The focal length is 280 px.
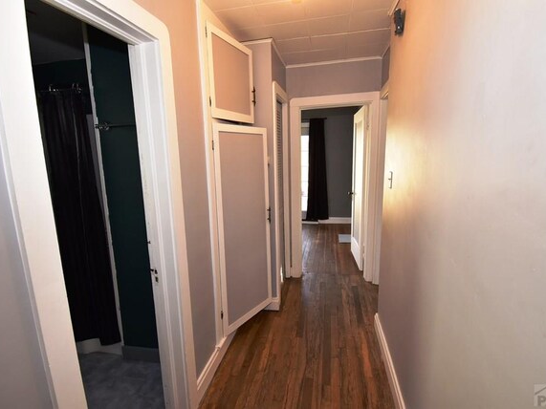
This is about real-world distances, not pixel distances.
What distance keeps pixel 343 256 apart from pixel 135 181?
11.0ft

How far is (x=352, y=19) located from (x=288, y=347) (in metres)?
2.68

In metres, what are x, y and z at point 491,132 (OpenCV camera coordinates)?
(0.59, -0.19, 0.78)

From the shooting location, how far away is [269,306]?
2.90m

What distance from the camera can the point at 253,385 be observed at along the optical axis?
1935mm

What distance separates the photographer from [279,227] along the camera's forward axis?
309 cm

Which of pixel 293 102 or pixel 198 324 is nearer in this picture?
pixel 198 324

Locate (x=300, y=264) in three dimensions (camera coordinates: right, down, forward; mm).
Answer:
(355, 776, 3675)

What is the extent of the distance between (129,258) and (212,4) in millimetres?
1879

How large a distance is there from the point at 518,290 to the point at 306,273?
3.20 metres

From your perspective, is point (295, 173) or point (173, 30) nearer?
point (173, 30)

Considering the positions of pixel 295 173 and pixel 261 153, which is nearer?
pixel 261 153

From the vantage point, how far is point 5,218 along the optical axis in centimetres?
71

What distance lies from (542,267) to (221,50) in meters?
2.10

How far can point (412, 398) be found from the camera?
146 centimetres

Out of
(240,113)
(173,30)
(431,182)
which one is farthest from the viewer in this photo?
(240,113)

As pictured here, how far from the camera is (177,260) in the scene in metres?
1.53

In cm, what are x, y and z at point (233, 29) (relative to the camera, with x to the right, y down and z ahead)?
(-33, -146, 234)

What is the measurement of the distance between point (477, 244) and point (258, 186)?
1822 millimetres

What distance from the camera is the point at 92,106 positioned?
1936mm

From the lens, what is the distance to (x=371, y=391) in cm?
187

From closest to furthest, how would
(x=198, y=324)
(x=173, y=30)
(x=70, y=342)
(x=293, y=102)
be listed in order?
(x=70, y=342) → (x=173, y=30) → (x=198, y=324) → (x=293, y=102)

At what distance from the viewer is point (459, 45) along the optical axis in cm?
98
